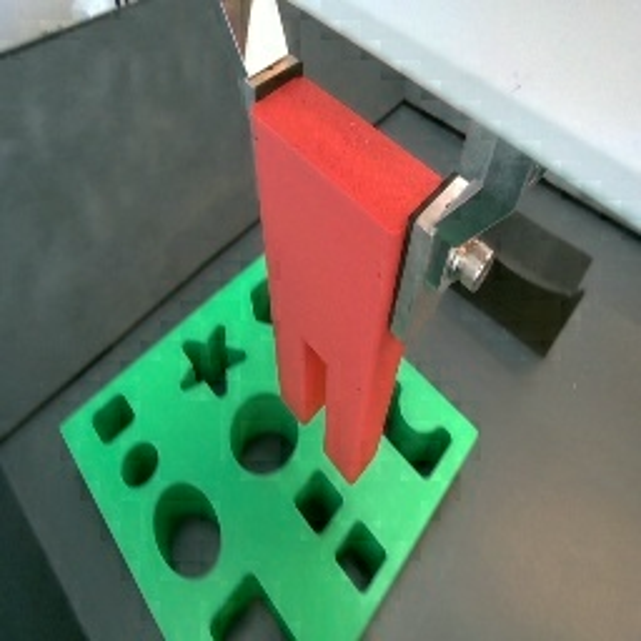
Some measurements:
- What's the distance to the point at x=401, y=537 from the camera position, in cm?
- Approximately 27cm.
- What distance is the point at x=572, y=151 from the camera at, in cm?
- Approximately 6cm.
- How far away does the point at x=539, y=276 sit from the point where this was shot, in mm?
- Approximately 451mm.
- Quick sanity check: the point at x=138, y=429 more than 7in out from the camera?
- Yes.
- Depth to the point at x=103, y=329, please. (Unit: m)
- Approximately 0.38m.
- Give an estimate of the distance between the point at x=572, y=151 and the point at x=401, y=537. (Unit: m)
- Approximately 0.24m.
